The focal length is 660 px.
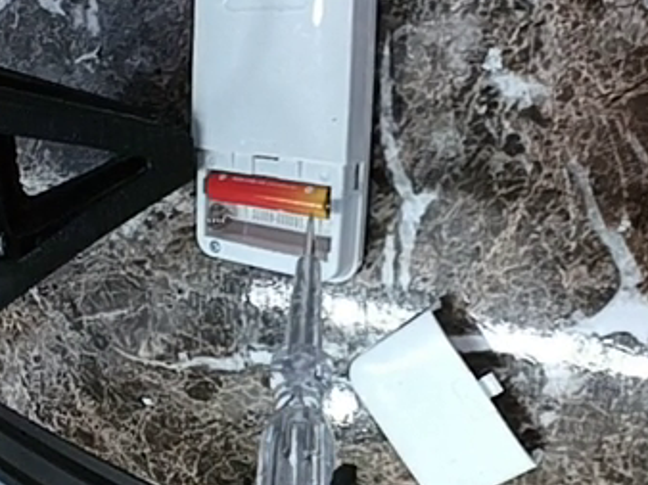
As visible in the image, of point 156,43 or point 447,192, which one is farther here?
point 156,43

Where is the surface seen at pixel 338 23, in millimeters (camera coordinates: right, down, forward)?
(4, -57, 165)

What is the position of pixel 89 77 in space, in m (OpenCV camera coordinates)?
(-0.091, -0.063, 0.238)

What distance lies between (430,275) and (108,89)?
13.9 centimetres

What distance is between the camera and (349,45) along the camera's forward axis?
0.542 feet

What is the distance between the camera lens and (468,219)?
0.576 feet

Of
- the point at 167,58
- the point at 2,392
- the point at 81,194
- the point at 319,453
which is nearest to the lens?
the point at 319,453

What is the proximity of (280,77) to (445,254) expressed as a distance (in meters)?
0.07

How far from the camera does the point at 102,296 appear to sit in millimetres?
256

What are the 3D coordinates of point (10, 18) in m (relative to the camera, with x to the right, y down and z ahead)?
(-0.141, -0.099, 0.259)

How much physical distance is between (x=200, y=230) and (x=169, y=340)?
0.06 metres

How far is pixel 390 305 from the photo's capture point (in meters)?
0.19

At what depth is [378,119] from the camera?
18.3cm

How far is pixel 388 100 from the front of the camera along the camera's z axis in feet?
0.59

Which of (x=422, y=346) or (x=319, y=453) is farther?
(x=422, y=346)

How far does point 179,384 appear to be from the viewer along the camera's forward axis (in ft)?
0.80

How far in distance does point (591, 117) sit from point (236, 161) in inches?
3.94

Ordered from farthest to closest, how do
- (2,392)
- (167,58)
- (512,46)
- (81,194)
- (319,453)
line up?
(2,392), (167,58), (81,194), (512,46), (319,453)

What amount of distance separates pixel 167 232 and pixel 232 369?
0.177 feet

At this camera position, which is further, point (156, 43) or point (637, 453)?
point (156, 43)

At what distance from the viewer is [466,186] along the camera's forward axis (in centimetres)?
17.4

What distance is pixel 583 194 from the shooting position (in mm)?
159

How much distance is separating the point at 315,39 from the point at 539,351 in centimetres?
10.4
